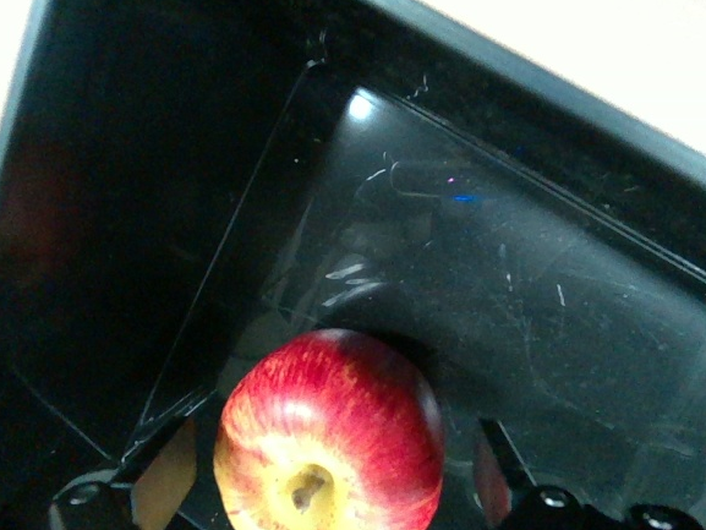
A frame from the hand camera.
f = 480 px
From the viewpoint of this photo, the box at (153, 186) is 14.2 centimetres away.
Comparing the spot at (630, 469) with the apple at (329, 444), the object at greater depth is the spot at (630, 469).
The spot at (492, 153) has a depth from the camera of 16.2 centimetres.
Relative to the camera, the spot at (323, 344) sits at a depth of 14.8 centimetres.
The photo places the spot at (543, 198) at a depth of 16.2 centimetres.
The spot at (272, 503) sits 13.6 centimetres from the camera.
